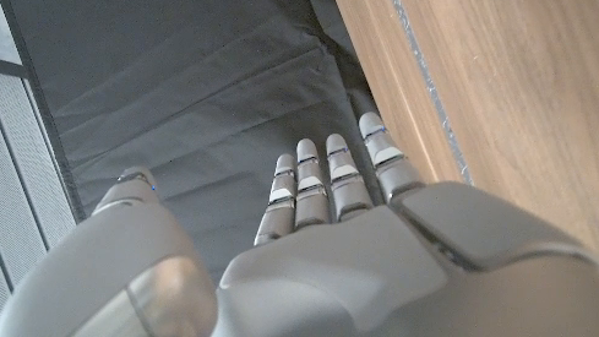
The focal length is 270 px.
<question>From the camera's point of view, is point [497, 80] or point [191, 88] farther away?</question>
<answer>point [191, 88]</answer>
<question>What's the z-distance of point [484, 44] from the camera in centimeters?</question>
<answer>23.5</answer>
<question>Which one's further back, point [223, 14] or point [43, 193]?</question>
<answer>point [43, 193]</answer>
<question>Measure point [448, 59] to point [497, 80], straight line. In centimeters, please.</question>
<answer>6.3</answer>
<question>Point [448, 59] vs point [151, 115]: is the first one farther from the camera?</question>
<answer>no</answer>
